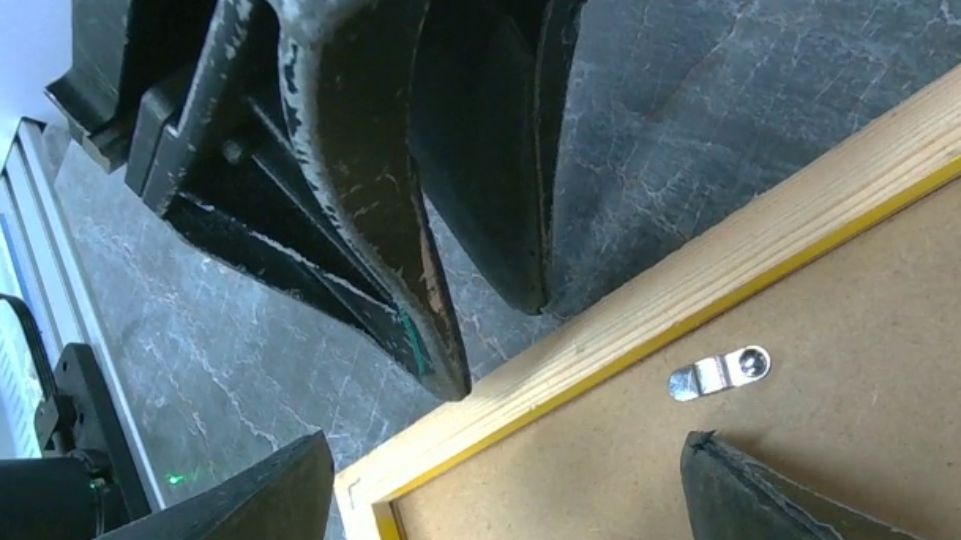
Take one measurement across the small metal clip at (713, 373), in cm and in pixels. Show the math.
Real size ≈ 2.2 cm
Endpoints: (669, 386), (768, 359)
Apparent size = sqrt((768 - 669)^2 + (386 - 359)^2) = 103 px
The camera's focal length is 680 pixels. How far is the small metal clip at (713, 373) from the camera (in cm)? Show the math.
Depth = focal length * real size / apparent size = 680 * 2.2 / 103 = 14.5 cm
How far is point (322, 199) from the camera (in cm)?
10.0
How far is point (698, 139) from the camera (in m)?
0.170
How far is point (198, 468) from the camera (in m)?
0.306
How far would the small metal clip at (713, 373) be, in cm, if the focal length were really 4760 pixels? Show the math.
Depth = focal length * real size / apparent size = 4760 * 2.2 / 103 = 101.7 cm
